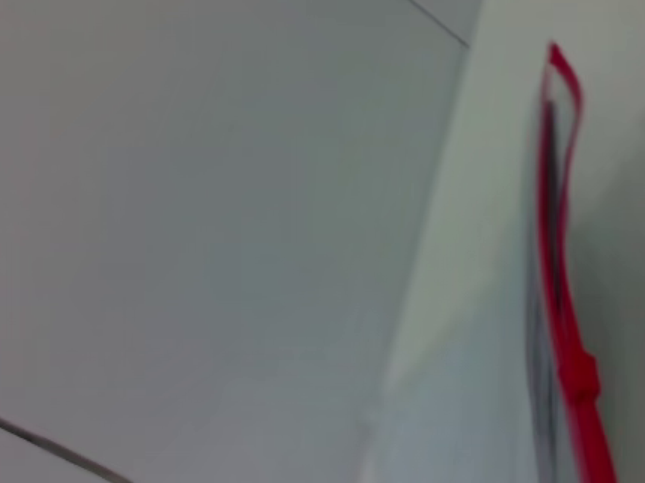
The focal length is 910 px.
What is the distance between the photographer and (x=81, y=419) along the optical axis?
18.29 inches

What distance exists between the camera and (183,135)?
54.7 centimetres

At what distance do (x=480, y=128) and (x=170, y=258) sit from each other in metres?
0.247

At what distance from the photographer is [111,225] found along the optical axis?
0.504m

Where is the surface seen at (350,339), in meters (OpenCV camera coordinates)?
(0.018, 0.063, 0.583)

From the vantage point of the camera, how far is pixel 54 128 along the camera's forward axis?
0.497 metres

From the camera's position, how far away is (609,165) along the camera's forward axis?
472mm

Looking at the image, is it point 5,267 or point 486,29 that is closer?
point 5,267

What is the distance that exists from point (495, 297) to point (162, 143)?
21.3 centimetres

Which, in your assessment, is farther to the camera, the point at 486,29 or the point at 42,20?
the point at 486,29

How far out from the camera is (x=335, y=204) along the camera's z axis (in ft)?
1.986

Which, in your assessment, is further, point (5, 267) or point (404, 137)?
point (404, 137)

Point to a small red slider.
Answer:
[581, 375]

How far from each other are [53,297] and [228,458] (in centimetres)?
13.1

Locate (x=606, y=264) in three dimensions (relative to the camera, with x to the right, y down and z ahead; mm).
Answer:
(136, 11, 437)

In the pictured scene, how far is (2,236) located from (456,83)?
385 mm

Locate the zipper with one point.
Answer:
(563, 293)

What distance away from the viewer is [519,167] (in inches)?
22.09

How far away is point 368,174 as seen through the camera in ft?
2.069
